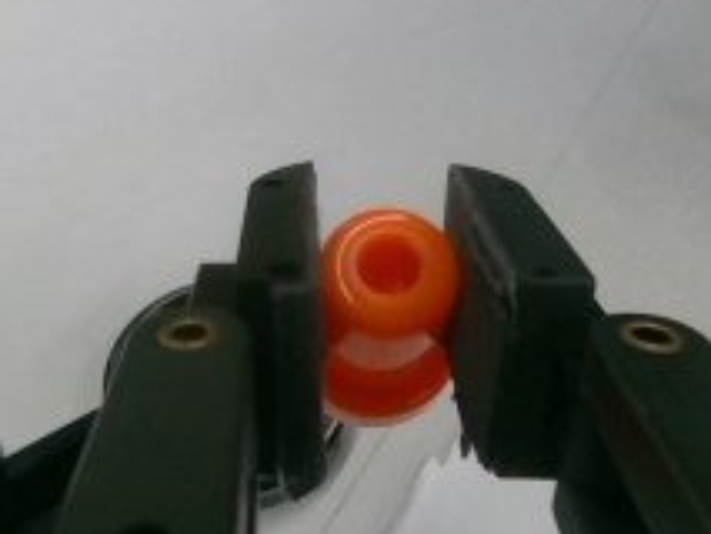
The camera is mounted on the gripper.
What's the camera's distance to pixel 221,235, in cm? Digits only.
24.4
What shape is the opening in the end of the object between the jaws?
Round
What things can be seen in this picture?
A dark two-jawed gripper, a shiny orange object between its jaws, and part of a round-rimmed item behind it on a pale surface.
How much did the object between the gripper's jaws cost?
The photo doesn't show a price, so I can't tell what it cost.
